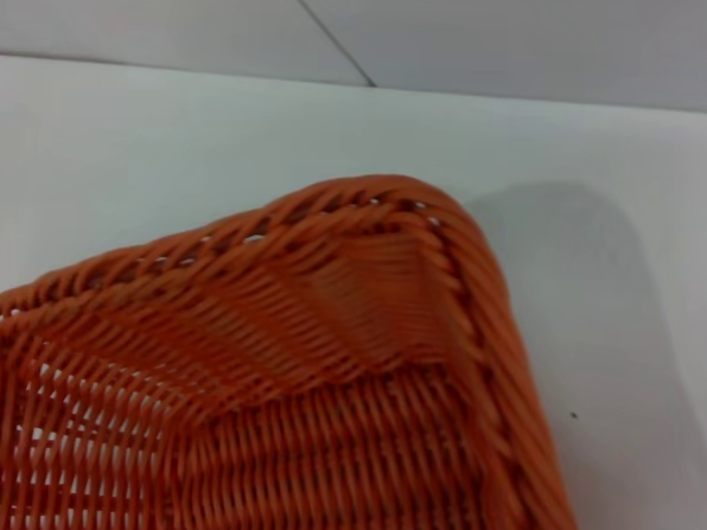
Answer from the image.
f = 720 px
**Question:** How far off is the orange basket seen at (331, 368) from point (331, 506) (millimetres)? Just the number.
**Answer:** 50

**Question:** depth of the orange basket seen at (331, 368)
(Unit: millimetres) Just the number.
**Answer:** 275

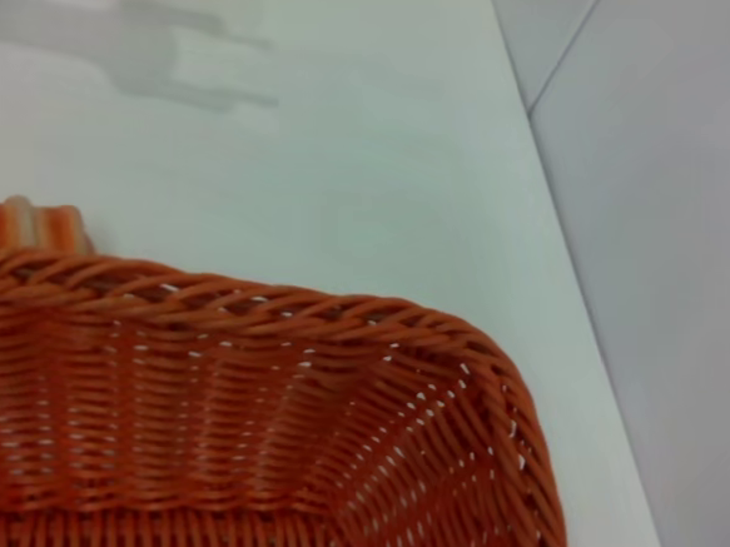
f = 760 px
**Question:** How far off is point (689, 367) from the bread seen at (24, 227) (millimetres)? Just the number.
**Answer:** 273

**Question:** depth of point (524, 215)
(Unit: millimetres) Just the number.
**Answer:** 443

